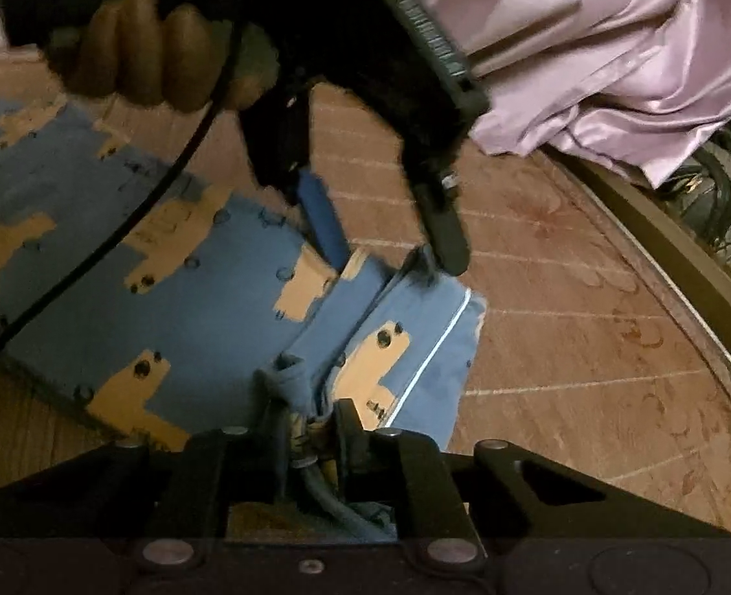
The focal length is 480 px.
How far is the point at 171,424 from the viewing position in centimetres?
16.3

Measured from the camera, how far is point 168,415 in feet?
0.543

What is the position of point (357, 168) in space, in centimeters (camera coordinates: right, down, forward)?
(-0.5, -10.5, 38.0)

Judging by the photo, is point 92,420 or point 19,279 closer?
point 92,420

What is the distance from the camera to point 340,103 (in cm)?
49.7

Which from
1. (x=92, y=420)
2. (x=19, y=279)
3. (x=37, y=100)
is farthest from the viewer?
(x=37, y=100)

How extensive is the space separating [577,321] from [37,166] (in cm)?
37.7

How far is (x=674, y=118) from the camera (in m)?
0.503

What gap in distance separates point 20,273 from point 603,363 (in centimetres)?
33.4

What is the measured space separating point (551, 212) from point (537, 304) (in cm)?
17.5

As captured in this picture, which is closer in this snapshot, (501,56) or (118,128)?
(118,128)

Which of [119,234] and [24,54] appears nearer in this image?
[119,234]

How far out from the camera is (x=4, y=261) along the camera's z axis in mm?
190

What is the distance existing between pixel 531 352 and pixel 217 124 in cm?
30.6

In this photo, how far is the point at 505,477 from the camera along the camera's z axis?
3.01 inches

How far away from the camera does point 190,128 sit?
0.359m

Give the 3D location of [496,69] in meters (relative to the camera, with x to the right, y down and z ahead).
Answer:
(0.158, -0.261, 0.496)

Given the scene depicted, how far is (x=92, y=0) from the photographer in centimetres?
13.4

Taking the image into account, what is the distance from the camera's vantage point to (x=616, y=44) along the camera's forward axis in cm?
46.3

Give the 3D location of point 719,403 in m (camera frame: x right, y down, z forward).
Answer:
(0.269, 0.078, 0.282)

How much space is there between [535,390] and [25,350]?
9.58 inches

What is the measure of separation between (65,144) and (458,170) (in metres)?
0.341

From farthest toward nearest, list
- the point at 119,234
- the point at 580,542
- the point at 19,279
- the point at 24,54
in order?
1. the point at 24,54
2. the point at 119,234
3. the point at 19,279
4. the point at 580,542
